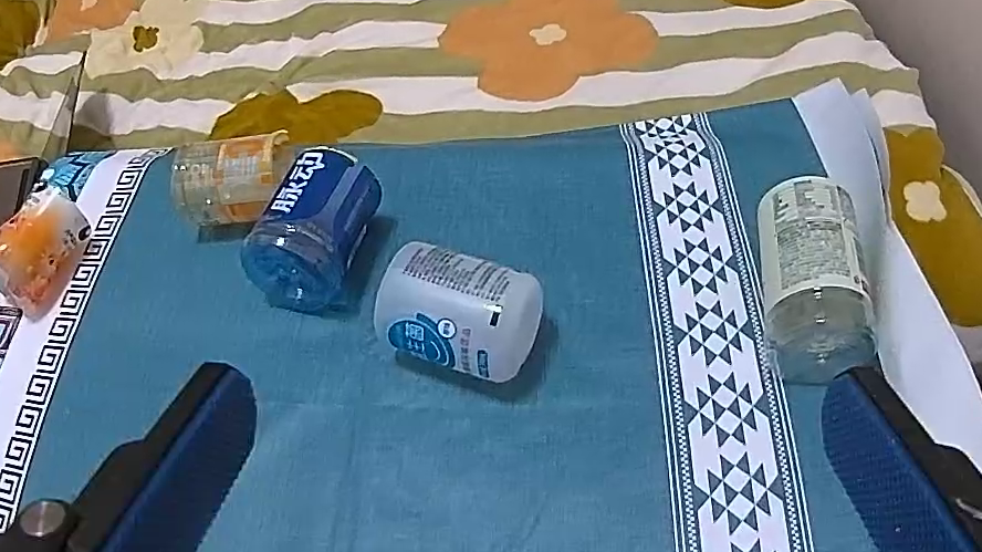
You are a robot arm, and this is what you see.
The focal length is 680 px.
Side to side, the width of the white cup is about 62mm.
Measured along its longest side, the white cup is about 87mm.
